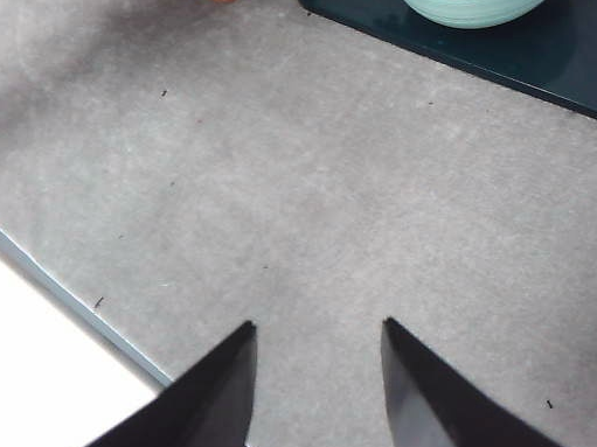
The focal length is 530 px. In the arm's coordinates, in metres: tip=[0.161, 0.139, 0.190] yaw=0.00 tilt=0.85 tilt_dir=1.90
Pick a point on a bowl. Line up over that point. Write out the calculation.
Bowl: at (490, 8)
Where the gripper would land: (428, 398)
Gap right in the image ~ 0.054 m
Gap up in the image ~ 0.188 m
Image right, in the arm's axes = (cos(yaw), sin(yaw)) = (cos(0.00), sin(0.00)) = (1.000, 0.000)
Image up, in the arm's axes = (-sin(yaw), cos(yaw)) = (0.000, 1.000)
Move = gap right * image right + gap up * image up = 0.054 * (1.000, 0.000) + 0.188 * (0.000, 1.000) = (0.054, 0.188) m
Goal = tip + move = (0.161, 0.139) + (0.054, 0.188) = (0.215, 0.327) m
Distance to move = sqrt(0.054**2 + 0.188**2) = 0.196 m
Lined up to begin with (within 0.02 m)? 0.196 >= 0.02, so no
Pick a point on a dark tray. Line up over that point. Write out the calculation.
Dark tray: at (596, 51)
Where the gripper would land: (428, 398)
Gap right in the image ~ 0.109 m
Gap up in the image ~ 0.185 m
Image right, in the arm's axes = (cos(yaw), sin(yaw)) = (cos(0.00), sin(0.00)) = (1.000, 0.000)
Image up, in the arm's axes = (-sin(yaw), cos(yaw)) = (0.000, 1.000)
Move = gap right * image right + gap up * image up = 0.109 * (1.000, 0.000) + 0.185 * (0.000, 1.000) = (0.109, 0.185) m
Goal = tip + move = (0.161, 0.139) + (0.109, 0.185) = (0.270, 0.324) m
Distance to move = sqrt(0.109**2 + 0.185**2) = 0.215 m
Lined up to begin with (within 0.02 m)? 0.215 >= 0.02, so no
